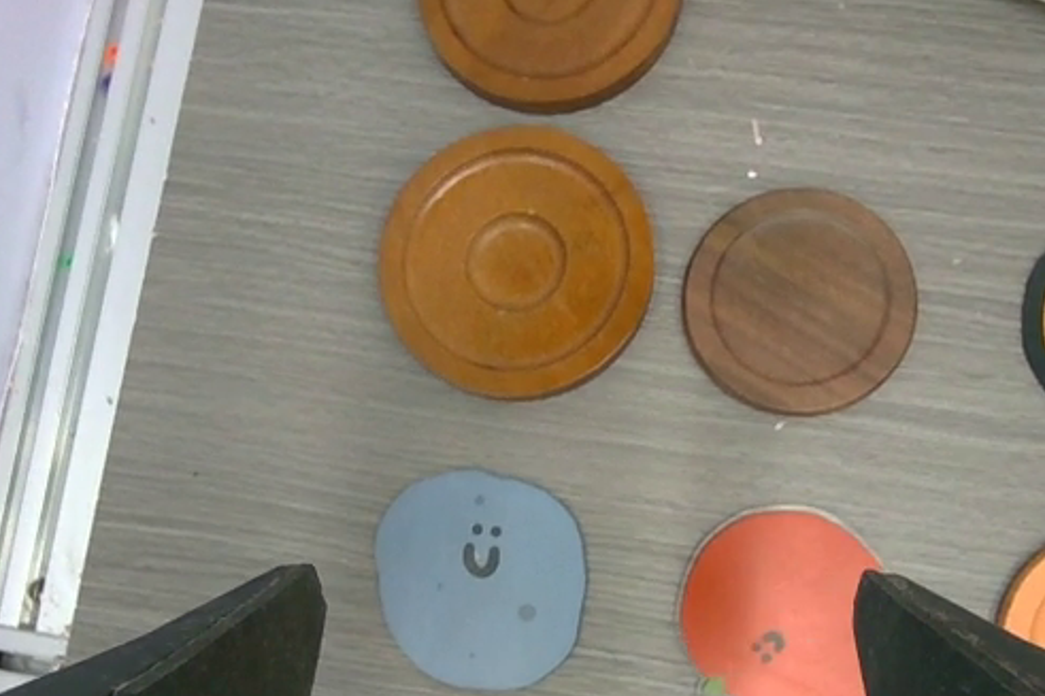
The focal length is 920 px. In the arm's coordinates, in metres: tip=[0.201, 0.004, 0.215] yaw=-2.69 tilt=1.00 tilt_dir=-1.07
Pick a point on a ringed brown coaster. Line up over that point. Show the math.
Ringed brown coaster: pixel (799, 279)
Going straight down, the gripper lands at: (631, 591)
Offset right in the picture ≈ 0.067 m
Offset up in the picture ≈ 0.119 m
Picture right, in the arm's axes = (cos(yaw), sin(yaw)) = (cos(-2.69), sin(-2.69)) = (-0.900, -0.436)
Picture up, in the arm's axes = (-sin(yaw), cos(yaw)) = (0.436, -0.900)
Move = offset right * picture right + offset up * picture up = 0.067 * (-0.900, -0.436) + 0.119 * (0.436, -0.900) = (-0.008, -0.136) m
Goal = tip + move = (0.201, 0.004) + (-0.008, -0.136) = (0.193, -0.132) m
Length of the move = sqrt((-0.008)^2 + (-0.136)^2) = 0.136 m
Lined up before moving (within 0.02 m)? 0.136 >= 0.02, so no
